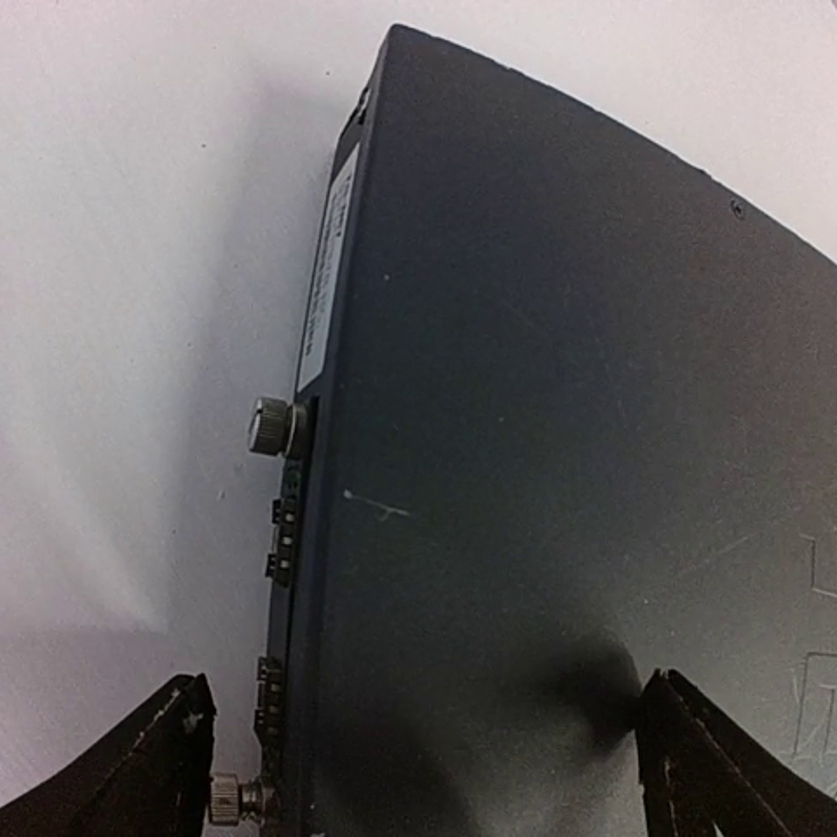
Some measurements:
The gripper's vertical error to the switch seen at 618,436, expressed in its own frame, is 3.9 cm up.
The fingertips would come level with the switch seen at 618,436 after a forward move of 3.0 cm.
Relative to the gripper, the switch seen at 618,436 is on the right.
